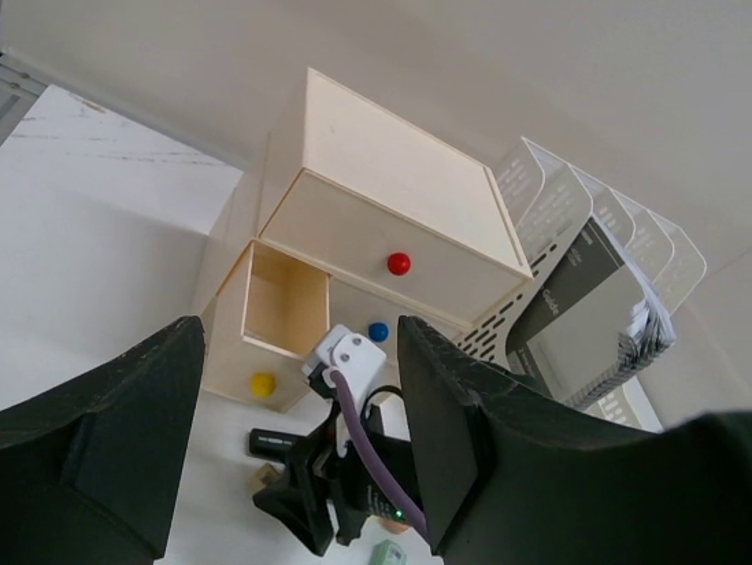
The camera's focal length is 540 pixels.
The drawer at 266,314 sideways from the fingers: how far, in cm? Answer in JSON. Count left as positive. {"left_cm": 4.0}
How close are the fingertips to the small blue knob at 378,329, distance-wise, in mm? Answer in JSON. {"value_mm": 354}
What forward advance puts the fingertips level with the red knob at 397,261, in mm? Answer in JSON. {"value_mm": 197}
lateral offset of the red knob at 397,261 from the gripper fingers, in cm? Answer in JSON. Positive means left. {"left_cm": -7.2}
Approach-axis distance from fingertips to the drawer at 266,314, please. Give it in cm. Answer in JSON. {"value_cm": 19.4}
